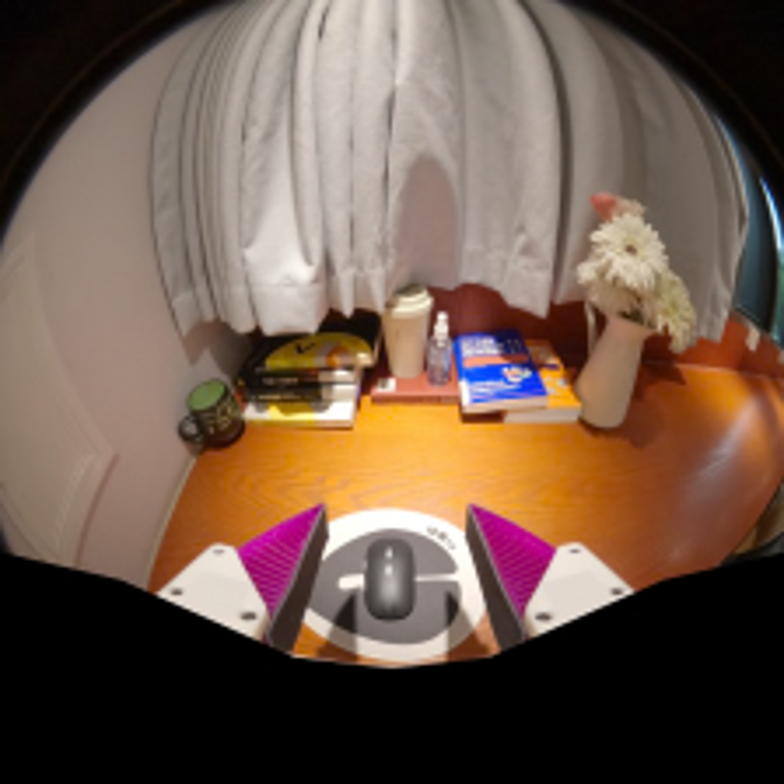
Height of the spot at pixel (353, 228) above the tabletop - 12.4 inches
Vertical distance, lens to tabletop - 15.2 inches
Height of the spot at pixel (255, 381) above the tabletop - 2.4 inches
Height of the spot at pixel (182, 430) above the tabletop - 2.9 inches
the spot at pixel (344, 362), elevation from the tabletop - 3.3 inches
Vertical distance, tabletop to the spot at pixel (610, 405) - 2.1 inches
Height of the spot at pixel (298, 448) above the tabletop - 0.0 inches
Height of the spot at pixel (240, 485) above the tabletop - 0.0 inches
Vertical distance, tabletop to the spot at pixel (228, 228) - 14.0 inches
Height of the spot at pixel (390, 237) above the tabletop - 11.6 inches
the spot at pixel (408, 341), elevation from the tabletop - 4.3 inches
